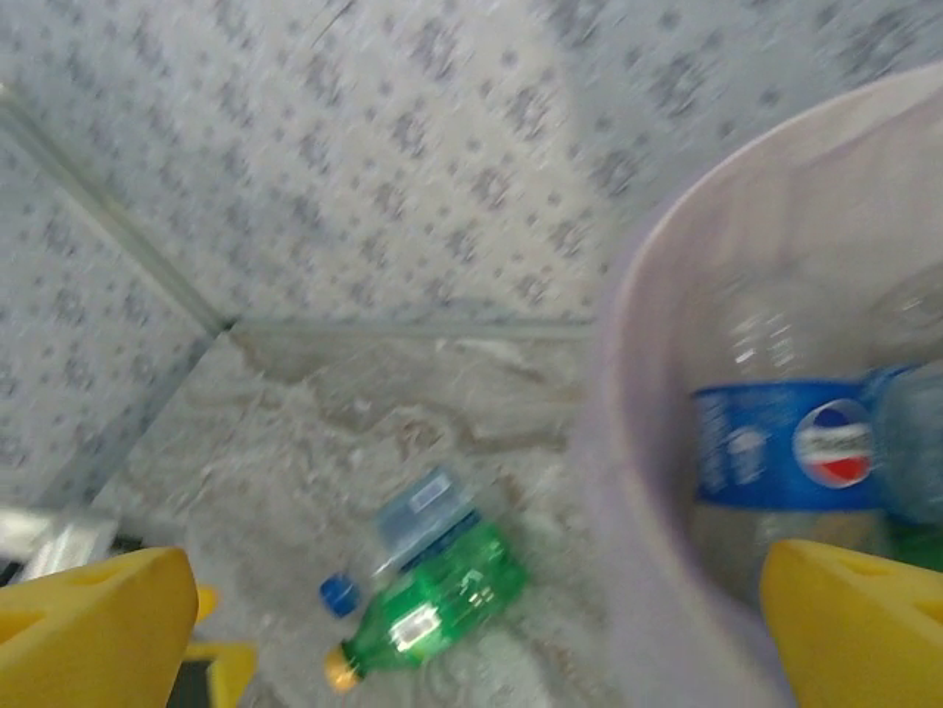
**After spinning the image half a turn, is the pale pink bin at [836, 192] on the left-hand side?**
yes

**If the robot shifts sideways to the camera's right, does it go toward or away from the pale pink bin at [836, 192]?**
toward

